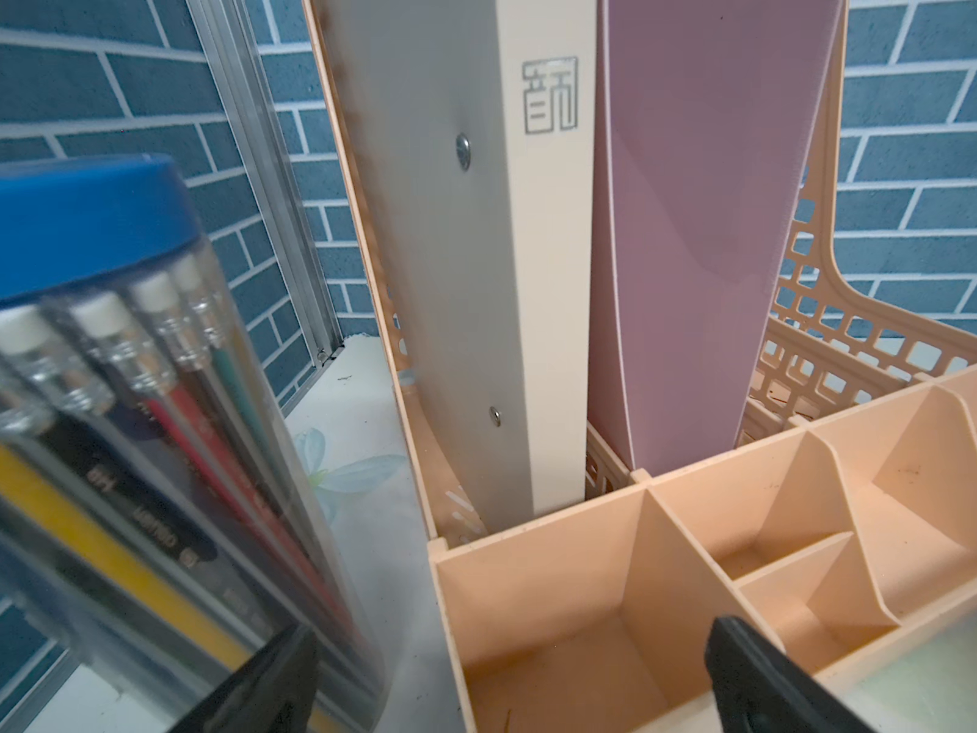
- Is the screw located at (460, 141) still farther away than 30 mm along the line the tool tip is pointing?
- Yes
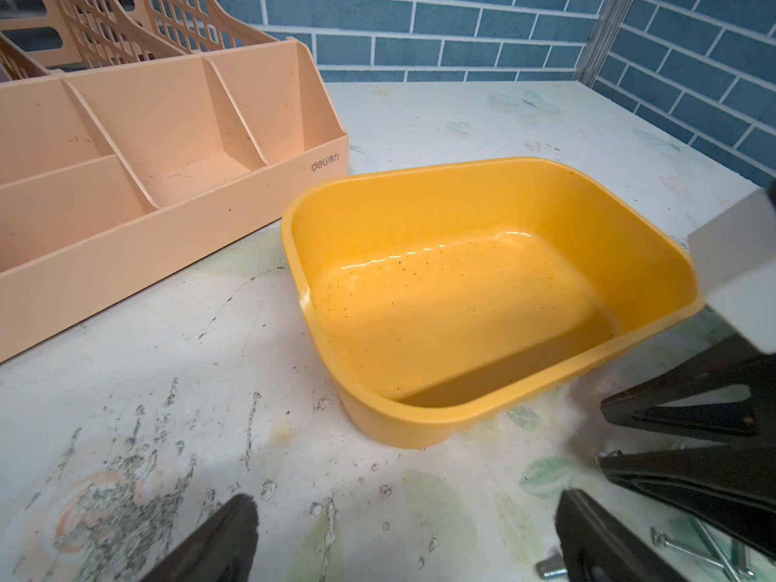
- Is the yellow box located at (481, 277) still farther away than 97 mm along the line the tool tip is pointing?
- Yes
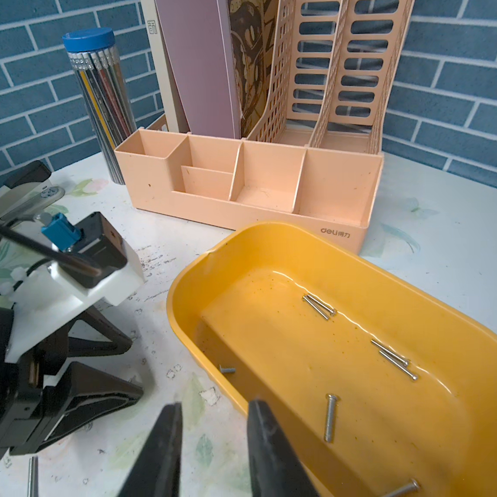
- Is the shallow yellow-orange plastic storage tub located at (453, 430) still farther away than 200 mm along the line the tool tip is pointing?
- No
